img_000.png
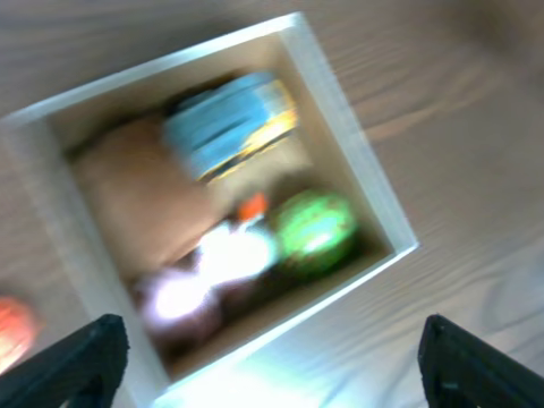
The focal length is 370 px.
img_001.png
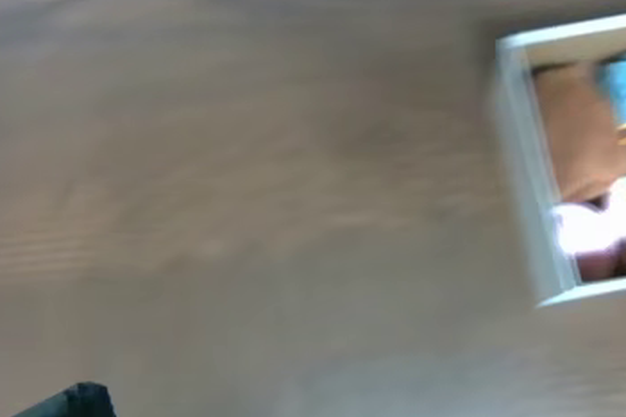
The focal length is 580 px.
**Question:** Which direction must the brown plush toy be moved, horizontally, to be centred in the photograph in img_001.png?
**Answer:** left

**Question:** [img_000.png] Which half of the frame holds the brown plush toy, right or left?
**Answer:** left

